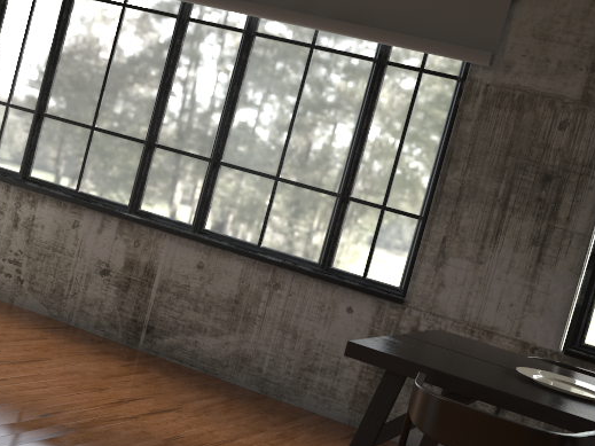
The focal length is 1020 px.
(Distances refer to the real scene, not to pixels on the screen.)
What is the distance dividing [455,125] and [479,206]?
0.61 metres

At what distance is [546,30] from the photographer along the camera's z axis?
7.00 meters

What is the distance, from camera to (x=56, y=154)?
8602 millimetres

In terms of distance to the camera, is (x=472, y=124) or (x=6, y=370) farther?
(x=472, y=124)

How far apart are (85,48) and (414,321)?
11.9 feet

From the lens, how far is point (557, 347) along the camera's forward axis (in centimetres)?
682

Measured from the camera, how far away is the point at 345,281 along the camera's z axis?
24.4 ft

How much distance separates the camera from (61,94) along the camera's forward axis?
8.63m

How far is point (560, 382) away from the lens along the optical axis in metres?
4.93

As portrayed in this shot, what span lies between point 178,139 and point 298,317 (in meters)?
1.78

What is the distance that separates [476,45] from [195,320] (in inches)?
116

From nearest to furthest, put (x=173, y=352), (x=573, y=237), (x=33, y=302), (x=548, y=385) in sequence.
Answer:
1. (x=548, y=385)
2. (x=573, y=237)
3. (x=173, y=352)
4. (x=33, y=302)

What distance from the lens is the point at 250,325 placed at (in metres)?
7.71

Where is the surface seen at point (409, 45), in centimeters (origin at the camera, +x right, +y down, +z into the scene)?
(80, -126, 722)

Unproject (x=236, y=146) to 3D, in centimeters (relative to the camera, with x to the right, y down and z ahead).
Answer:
(-47, -60, 796)

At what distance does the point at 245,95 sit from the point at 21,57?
2158mm

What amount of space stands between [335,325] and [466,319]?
3.21 feet

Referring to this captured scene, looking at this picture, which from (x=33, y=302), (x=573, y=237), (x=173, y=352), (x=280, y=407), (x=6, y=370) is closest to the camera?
(x=6, y=370)

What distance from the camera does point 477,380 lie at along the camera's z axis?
14.0ft

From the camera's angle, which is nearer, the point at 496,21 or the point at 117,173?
the point at 496,21

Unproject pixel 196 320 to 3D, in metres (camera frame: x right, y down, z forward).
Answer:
(-0.78, 0.76, 7.89)

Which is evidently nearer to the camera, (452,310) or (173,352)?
(452,310)

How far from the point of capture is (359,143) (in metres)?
7.55
